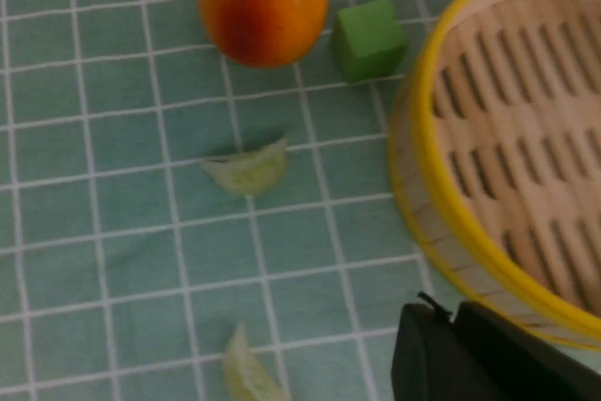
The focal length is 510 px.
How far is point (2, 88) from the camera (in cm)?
34.7
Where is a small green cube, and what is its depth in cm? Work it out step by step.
Position in the image: (368, 36)
Edges: (332, 51), (404, 32)
Apparent size = √((404 - 332)² + (51 - 32)²) = 74 px
Real size ≈ 4.7 cm
Depth = focal length × real size / apparent size = 510 × 4.7 / 74 = 32.4 cm
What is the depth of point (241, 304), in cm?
30.8
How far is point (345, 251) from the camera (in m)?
0.317
